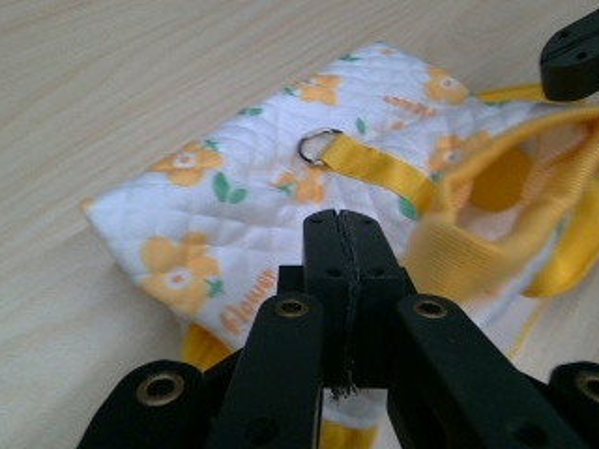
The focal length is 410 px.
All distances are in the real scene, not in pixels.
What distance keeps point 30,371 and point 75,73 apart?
6.12 inches

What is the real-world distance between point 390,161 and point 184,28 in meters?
0.17

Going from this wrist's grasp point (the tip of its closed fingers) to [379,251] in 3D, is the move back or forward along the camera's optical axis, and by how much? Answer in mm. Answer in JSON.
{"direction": "back", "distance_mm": 29}

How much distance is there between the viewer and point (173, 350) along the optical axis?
0.16 metres

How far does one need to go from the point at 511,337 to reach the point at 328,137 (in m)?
0.12

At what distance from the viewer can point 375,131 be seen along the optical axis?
7.90 inches

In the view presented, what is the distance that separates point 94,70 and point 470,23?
27.4 centimetres

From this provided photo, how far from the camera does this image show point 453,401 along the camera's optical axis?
0.169 feet

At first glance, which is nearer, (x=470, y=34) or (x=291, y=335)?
(x=291, y=335)

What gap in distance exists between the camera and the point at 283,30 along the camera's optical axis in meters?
0.27

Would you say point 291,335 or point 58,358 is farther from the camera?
point 58,358

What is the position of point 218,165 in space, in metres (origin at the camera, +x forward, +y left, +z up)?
(0.159, 0.032, 0.023)

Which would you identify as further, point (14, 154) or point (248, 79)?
point (248, 79)

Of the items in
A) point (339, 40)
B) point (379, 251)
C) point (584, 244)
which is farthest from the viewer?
point (339, 40)

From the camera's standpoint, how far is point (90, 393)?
14.8 centimetres

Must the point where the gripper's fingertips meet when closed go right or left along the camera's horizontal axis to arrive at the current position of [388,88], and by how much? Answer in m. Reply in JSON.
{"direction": "right", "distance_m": 0.037}

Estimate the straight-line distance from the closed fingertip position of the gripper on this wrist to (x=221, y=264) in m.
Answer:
0.05

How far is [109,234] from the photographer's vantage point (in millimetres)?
136

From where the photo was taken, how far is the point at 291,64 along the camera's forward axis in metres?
0.26

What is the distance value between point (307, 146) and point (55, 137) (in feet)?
0.41

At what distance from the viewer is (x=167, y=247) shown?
142 millimetres

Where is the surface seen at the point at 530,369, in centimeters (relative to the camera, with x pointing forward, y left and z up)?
(18.2, -10.5, -6.6)

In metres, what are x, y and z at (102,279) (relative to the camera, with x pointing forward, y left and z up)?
(0.169, 0.082, -0.023)

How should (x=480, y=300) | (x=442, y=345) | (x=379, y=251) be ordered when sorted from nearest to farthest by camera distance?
1. (x=442, y=345)
2. (x=379, y=251)
3. (x=480, y=300)

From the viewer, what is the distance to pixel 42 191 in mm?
183

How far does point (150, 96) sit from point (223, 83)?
0.137ft

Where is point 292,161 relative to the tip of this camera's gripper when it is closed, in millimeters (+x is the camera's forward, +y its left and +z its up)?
(66, 14, 35)
